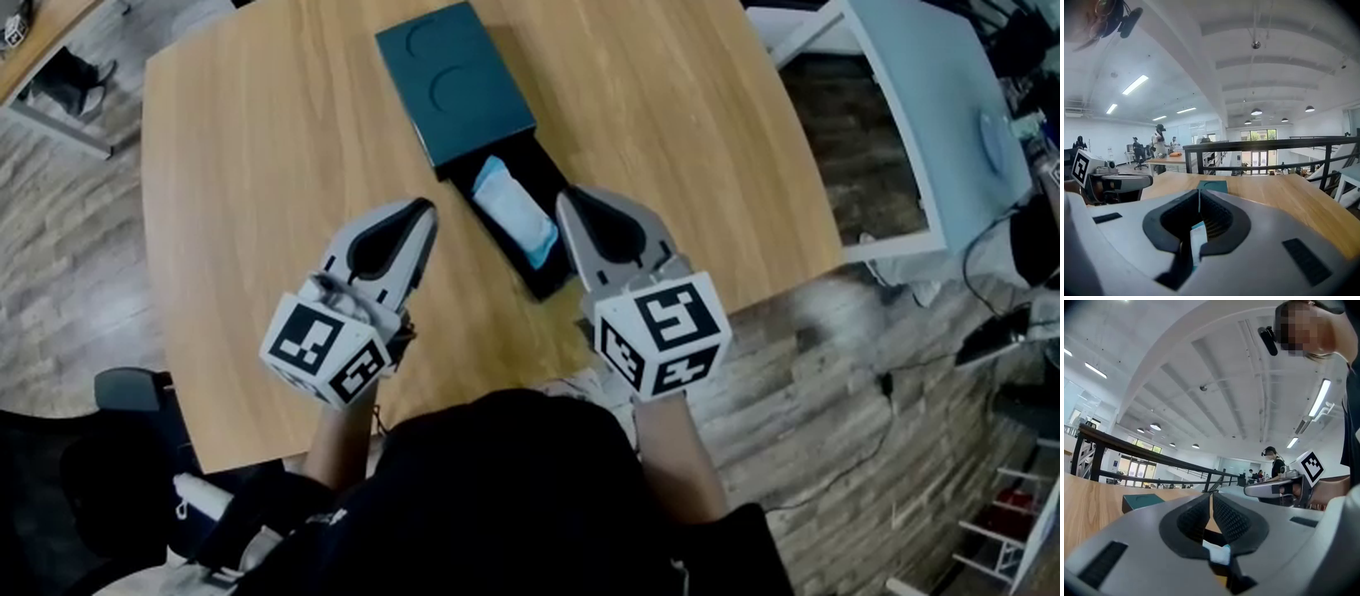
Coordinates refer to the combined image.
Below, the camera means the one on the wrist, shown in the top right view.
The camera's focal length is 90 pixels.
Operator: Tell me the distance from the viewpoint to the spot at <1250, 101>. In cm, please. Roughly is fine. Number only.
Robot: 505
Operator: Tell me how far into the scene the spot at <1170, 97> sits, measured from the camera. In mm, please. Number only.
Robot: 4277
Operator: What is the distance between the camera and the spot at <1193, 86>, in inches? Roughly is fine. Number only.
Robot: 148
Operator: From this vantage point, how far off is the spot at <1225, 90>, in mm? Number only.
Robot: 4063
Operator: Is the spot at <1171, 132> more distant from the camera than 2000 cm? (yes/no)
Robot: No.
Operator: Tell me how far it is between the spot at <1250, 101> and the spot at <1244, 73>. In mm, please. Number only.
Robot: 2319
